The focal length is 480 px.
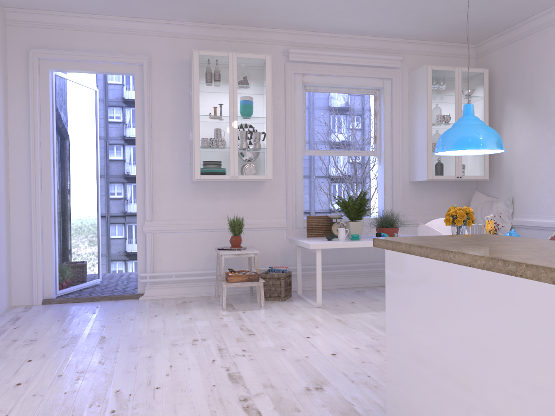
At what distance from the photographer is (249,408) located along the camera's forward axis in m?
2.38

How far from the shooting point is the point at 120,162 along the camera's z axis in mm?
8200

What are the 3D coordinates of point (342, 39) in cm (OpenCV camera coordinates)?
(75, -195, 558)

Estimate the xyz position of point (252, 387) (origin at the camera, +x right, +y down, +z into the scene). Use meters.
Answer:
(-0.14, 0.99, 2.65)

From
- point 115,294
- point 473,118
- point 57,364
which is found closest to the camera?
point 57,364

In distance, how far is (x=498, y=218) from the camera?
5544 mm

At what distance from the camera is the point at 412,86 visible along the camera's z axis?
5.73 meters

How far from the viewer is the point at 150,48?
508 centimetres

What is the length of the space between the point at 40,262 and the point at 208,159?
1.98 meters

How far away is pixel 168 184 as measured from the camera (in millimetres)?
5140

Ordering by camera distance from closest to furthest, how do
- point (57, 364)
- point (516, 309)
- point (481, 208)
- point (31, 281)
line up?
point (516, 309) < point (57, 364) < point (31, 281) < point (481, 208)

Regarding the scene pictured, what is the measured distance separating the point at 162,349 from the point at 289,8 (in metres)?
3.42

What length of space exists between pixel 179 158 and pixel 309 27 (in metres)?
2.03

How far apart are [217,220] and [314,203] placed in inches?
159

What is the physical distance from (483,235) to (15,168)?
437 cm

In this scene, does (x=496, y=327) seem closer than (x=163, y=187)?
Yes

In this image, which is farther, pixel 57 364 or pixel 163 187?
pixel 163 187

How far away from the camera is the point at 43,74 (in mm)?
4870

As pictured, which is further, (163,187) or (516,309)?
(163,187)

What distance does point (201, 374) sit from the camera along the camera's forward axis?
2853 millimetres

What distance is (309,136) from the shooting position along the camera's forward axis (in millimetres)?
5678

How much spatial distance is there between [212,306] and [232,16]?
9.71 feet

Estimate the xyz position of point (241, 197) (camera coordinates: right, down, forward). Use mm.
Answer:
(-400, -117, 5339)
